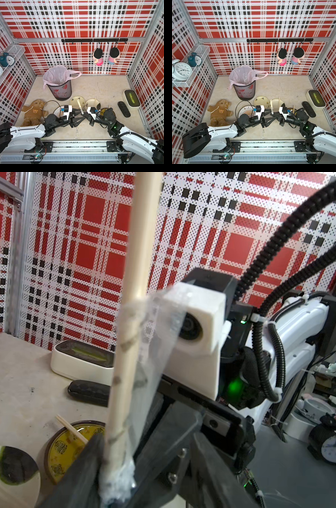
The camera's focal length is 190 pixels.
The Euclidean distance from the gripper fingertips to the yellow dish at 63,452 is 32 cm.
